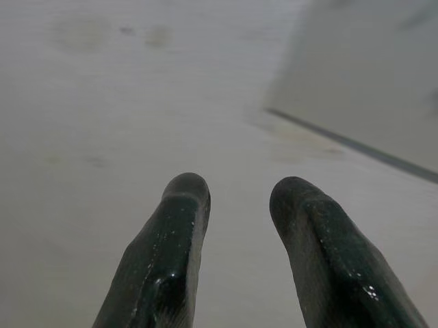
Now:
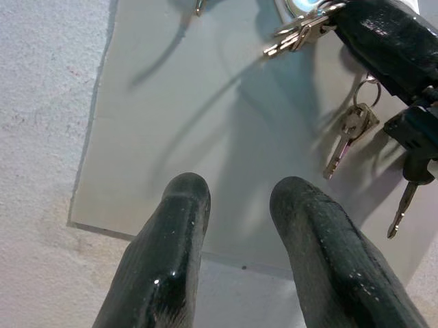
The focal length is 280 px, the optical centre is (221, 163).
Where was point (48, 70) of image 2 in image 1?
out of view
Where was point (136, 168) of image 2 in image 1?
[321, 68]
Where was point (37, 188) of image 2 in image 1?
[251, 79]
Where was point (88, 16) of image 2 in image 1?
out of view
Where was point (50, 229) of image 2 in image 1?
[252, 109]
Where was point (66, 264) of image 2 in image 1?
[256, 137]
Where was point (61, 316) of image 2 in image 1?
[244, 175]
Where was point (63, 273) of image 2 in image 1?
[252, 143]
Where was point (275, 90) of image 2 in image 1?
out of view
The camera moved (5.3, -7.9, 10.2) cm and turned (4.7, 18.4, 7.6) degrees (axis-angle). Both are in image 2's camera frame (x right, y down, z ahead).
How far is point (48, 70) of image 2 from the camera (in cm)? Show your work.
Match in image 1: out of view, so can't triangulate
Depth by eye ≈ 17.2 cm
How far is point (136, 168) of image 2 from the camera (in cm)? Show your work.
Match in image 1: (321, 68)
Lens distortion: small
Without the rotation = (321, 68) rotated by (-4.7, -18.4, -7.6) degrees = (215, 92)
Disparity in x = 215 - 136 = 79 px
Pixels from centre = 215 - 221 = -6 px
Depth = (focal length × move right - pixels from centre × move ahead) / disparity = (280 × 5.3 - (-6) × 10.2) / 79 = (1484 - (-61.2)) / 79 = 1545.2 / 79 = 19.6 cm
